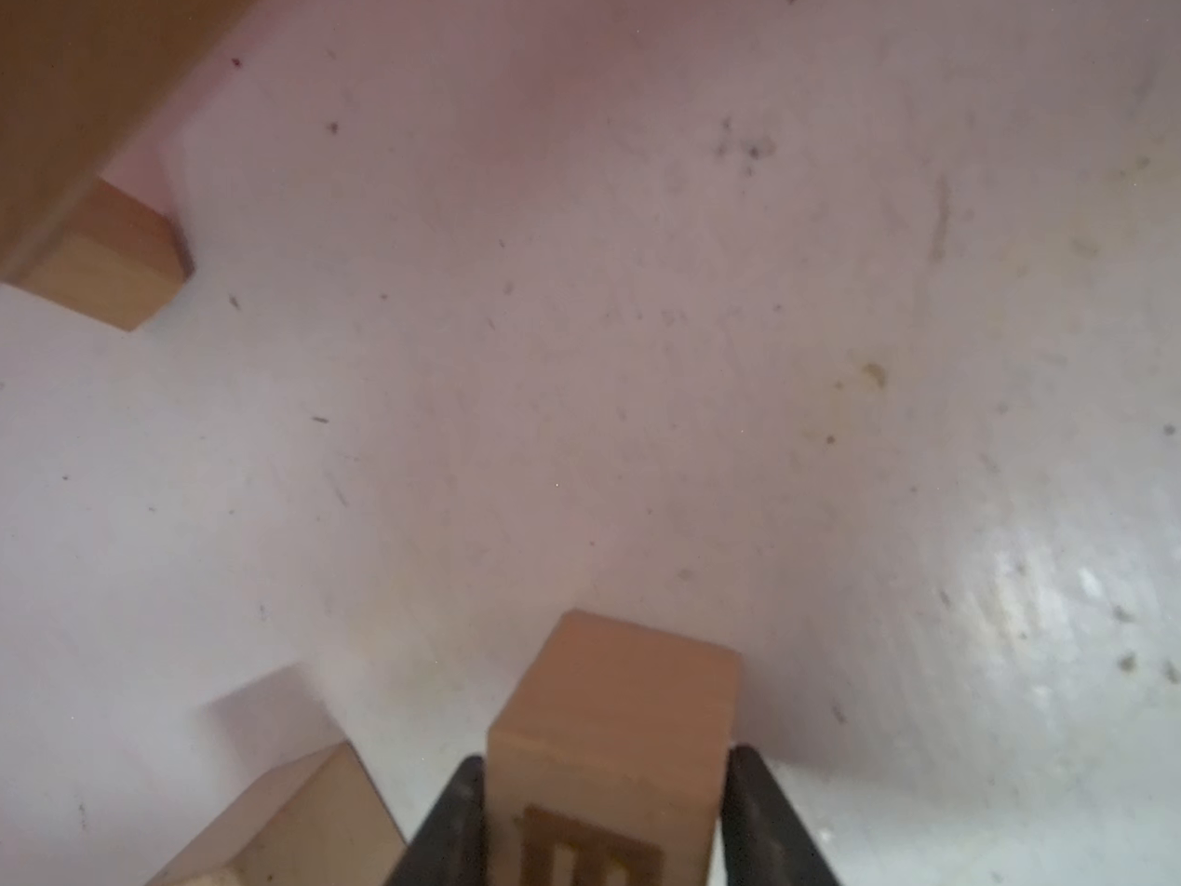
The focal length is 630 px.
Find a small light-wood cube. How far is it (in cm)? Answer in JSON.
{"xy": [610, 733], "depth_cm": 8.3}
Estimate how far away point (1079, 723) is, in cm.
8.8
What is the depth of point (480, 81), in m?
0.094
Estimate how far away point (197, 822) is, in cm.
15.3
